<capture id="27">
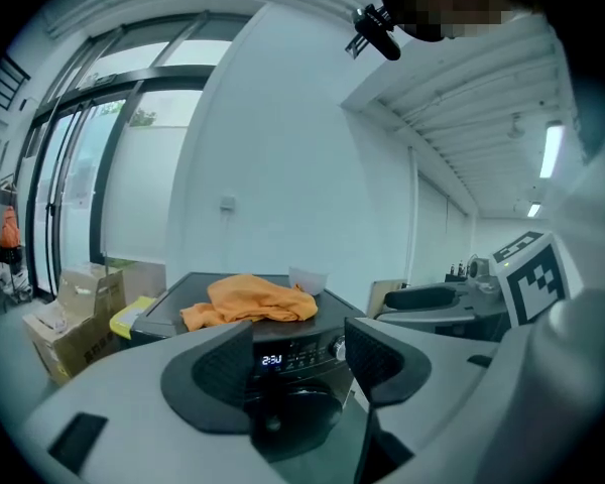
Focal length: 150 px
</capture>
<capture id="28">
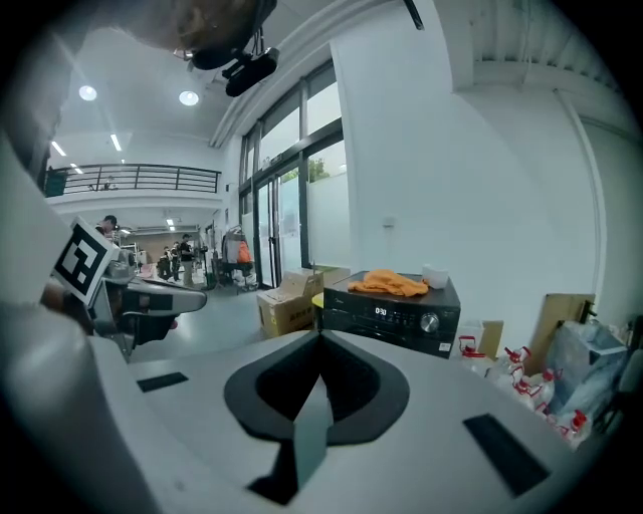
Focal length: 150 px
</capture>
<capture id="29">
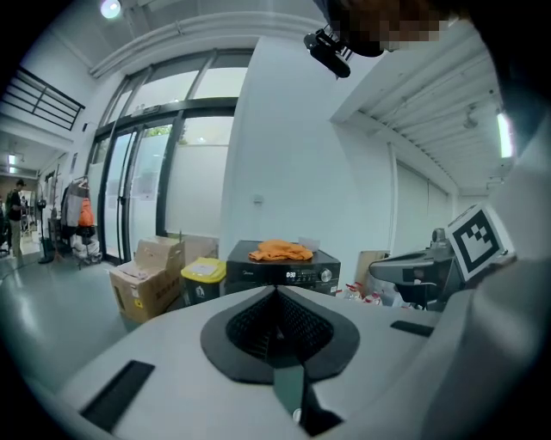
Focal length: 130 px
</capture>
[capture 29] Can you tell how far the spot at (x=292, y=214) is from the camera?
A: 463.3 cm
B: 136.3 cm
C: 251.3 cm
B
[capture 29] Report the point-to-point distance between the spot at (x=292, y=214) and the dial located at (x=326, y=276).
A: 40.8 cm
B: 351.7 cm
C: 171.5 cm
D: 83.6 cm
D
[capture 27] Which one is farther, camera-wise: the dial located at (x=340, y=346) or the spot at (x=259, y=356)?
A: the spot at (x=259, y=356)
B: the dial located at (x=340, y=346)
B
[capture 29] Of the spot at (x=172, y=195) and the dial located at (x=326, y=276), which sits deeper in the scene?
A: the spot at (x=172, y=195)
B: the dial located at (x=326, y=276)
A
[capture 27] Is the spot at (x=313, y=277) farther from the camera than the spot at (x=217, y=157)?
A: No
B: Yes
A
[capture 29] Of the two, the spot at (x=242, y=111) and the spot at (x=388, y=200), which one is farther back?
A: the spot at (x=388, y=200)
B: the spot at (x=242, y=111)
A
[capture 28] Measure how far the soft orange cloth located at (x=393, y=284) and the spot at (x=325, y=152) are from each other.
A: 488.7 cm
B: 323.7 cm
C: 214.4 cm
C
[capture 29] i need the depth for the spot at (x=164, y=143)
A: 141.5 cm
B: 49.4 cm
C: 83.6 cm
A
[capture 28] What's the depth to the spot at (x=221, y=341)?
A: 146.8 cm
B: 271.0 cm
A
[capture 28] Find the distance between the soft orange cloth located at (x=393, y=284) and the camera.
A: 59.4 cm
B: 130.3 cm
A
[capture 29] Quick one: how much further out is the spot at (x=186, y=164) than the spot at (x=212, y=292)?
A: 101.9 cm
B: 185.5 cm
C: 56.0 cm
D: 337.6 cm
C
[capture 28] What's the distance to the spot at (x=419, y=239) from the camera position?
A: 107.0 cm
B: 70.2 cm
A
